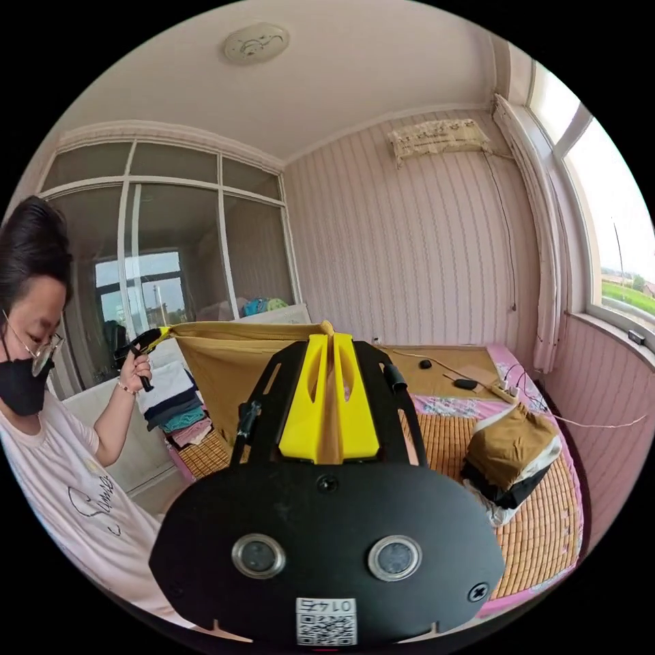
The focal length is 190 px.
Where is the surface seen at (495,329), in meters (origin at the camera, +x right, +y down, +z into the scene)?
(1.510, -0.049, 1.341)

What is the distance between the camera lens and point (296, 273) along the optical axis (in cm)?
225.3

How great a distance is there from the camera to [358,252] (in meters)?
1.814

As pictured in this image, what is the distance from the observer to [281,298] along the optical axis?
232.7cm

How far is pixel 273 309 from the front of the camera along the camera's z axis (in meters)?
2.020

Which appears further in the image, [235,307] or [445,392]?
[235,307]

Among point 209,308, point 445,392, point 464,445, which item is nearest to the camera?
point 464,445

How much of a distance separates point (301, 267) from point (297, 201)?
825 mm

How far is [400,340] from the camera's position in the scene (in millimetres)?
1866

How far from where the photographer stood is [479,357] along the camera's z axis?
1.264 m

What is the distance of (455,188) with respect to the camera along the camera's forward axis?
45.53 inches

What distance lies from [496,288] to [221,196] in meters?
2.619

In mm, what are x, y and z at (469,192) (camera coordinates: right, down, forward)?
(1219, -1225, 1106)

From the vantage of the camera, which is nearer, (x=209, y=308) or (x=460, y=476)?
(x=460, y=476)

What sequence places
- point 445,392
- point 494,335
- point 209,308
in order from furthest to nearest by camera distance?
point 209,308 → point 494,335 → point 445,392

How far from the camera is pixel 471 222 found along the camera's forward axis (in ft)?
3.939

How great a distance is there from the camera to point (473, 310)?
4.630 ft

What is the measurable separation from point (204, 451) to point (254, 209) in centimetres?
230.2

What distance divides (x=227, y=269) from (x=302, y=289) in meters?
0.961

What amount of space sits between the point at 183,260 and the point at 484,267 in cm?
275.2

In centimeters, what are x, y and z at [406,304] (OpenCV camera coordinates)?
(74.8, -28.7, 173.2)

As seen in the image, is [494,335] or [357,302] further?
[357,302]

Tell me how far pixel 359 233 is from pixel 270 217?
1.128 m
